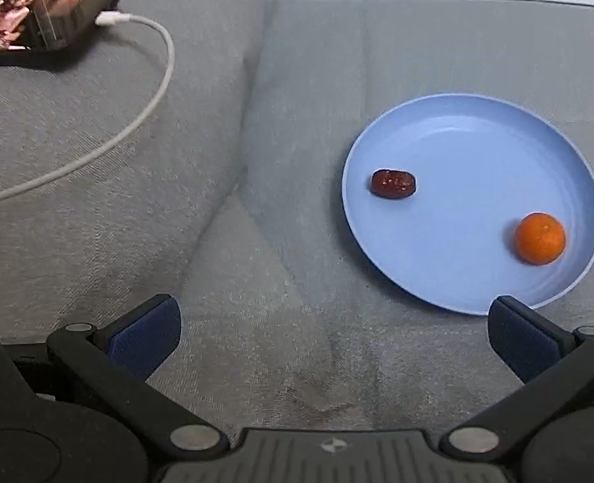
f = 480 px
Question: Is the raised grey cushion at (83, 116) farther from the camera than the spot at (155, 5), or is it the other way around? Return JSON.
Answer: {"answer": "spot at (155, 5)"}

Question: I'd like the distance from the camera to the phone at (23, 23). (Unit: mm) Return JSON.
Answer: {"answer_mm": 243}

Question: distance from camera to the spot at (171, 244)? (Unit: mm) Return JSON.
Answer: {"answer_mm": 243}

